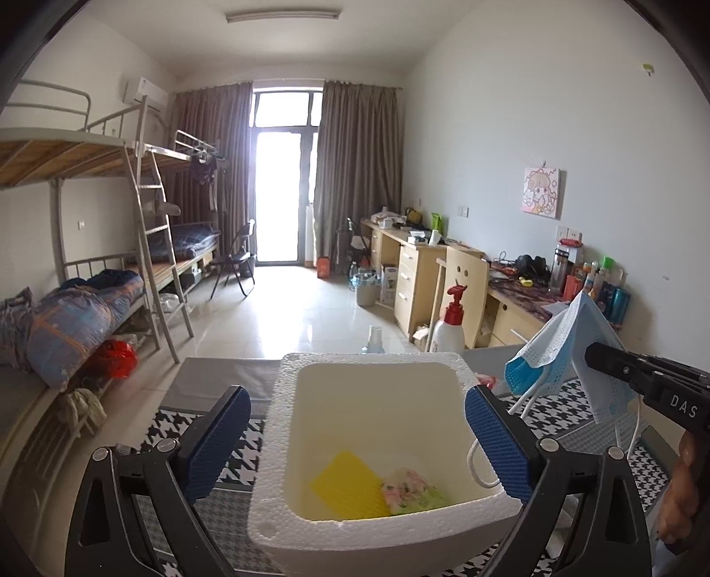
<question>The white foam box near column 283, row 523 or the yellow sponge cloth near column 343, row 485, farther from camera?</question>
<answer>the yellow sponge cloth</answer>
<question>Give me the range from the camera to the point at column 454, row 232.</question>
<answer>231.8 cm</answer>
<question>Find the real distance, not the image one, between the floral green tissue pack near column 410, row 491 and the yellow sponge cloth near column 343, row 485.</question>
<answer>6.6 cm</answer>
<question>Depth-wise, which is further back, the point at column 242, row 145 or the floral green tissue pack near column 410, row 491?</question>
<answer>the point at column 242, row 145</answer>
<question>More than 4 cm between the camera and the point at column 384, row 530? (Y/N)</question>
<answer>Y</answer>
